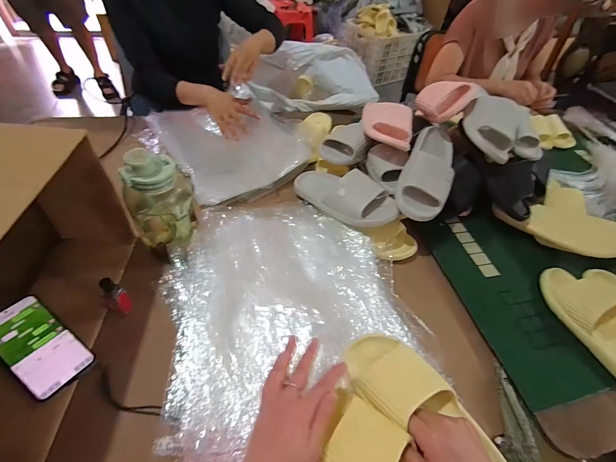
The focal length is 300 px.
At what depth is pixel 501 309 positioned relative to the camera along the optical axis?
1.874 ft

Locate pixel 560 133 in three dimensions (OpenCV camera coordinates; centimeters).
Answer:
(91.0, -35.0, 106.3)

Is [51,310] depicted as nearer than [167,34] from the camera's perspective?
Yes

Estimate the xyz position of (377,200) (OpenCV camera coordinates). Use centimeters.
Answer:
(14.6, -6.4, 62.2)

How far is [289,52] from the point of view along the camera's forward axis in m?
1.056

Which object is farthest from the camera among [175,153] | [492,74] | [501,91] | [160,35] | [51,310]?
[492,74]

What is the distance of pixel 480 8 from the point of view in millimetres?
1025

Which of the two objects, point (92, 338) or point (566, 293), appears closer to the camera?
point (92, 338)

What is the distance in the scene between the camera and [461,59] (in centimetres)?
109.4

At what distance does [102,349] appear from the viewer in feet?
1.495

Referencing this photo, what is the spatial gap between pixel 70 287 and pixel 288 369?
0.394 meters

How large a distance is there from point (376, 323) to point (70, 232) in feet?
1.845

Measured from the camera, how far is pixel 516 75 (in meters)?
1.193

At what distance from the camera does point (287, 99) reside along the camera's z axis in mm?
1026

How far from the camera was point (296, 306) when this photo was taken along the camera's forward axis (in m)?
0.502

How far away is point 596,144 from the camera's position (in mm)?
1039

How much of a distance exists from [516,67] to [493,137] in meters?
0.760

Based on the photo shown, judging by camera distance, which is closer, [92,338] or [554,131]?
[92,338]

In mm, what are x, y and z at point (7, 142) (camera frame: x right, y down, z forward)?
(-406, -119, 399)

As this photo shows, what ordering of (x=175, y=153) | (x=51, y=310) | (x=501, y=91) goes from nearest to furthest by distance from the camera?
1. (x=51, y=310)
2. (x=175, y=153)
3. (x=501, y=91)

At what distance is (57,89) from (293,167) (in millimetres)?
2339

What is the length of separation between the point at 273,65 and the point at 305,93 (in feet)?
0.489

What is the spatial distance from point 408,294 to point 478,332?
13.9 centimetres
